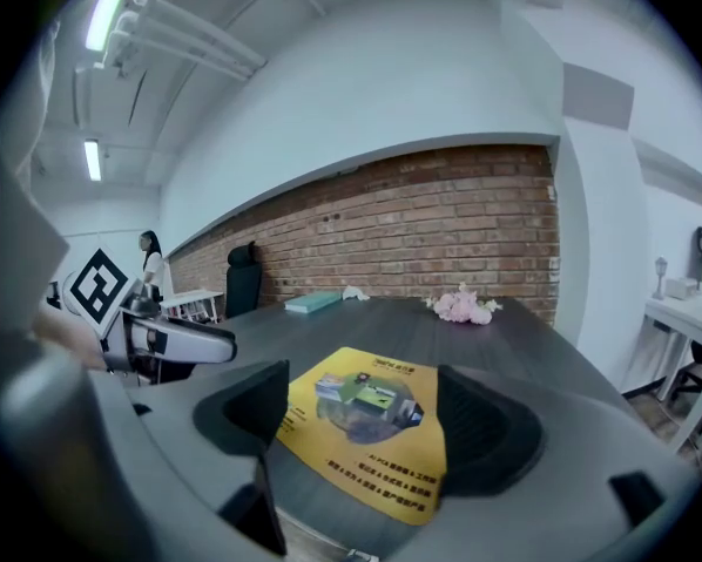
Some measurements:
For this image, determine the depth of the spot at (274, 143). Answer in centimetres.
Around 87.4 cm.

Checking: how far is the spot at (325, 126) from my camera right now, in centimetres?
Around 71.3 cm.

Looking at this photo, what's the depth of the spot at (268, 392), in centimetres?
Around 6.5 cm.

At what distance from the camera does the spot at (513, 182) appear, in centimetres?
Around 52.0 cm.

